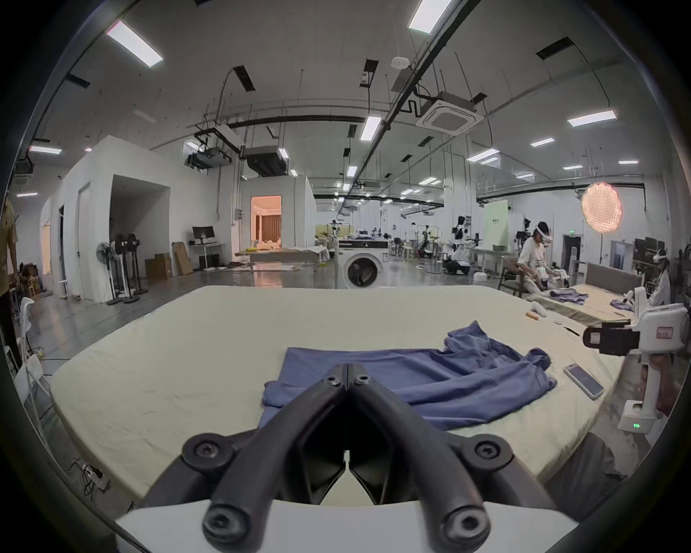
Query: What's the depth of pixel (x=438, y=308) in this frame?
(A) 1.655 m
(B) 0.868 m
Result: (B)
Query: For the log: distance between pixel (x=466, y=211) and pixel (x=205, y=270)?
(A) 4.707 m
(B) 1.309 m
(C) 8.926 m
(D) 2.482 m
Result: (C)
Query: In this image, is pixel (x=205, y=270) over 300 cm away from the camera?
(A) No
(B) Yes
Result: (B)
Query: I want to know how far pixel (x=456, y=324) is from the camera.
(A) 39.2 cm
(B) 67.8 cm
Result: (B)
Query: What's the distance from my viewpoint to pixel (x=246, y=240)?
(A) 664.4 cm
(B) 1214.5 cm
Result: (A)
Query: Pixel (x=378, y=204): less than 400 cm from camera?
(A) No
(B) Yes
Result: (A)
